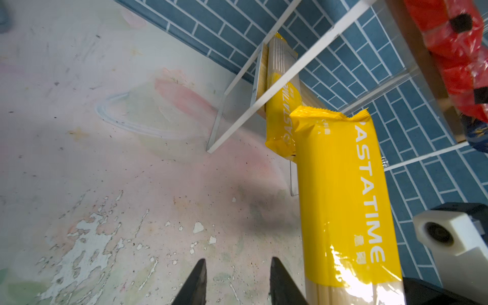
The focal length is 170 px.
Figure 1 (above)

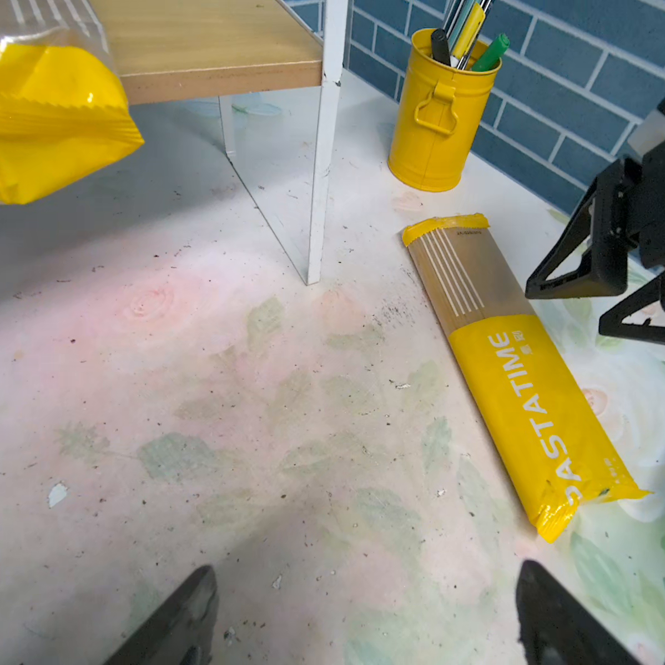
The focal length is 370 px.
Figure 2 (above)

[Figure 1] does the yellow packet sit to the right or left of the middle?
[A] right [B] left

A

